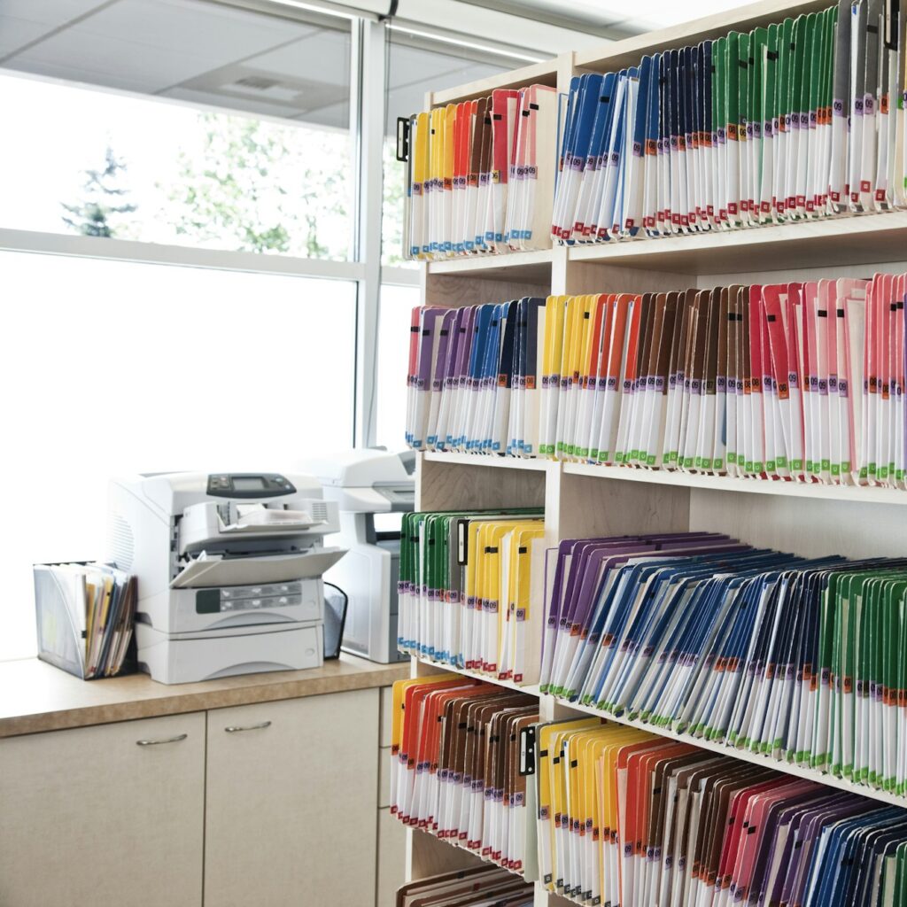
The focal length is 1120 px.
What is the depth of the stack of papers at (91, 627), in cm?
311.5
